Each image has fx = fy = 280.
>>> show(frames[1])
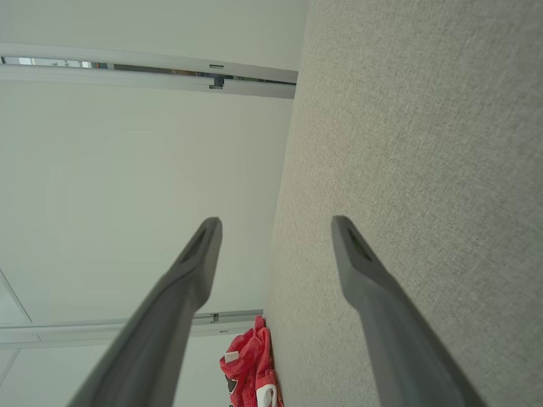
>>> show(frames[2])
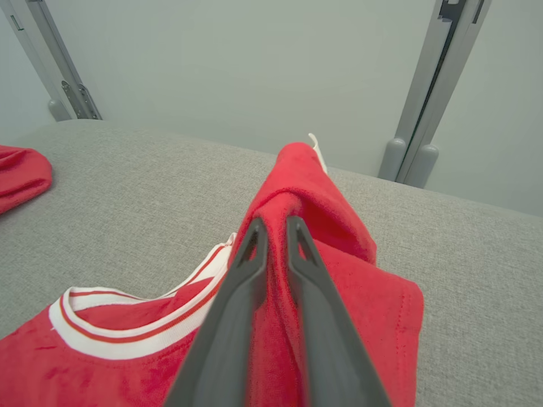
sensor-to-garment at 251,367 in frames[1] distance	0.549 metres
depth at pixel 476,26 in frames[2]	0.437 metres
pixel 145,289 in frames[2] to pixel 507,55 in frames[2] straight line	0.623 metres
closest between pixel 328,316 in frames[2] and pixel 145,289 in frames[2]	pixel 328,316 in frames[2]
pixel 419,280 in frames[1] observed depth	0.171 metres
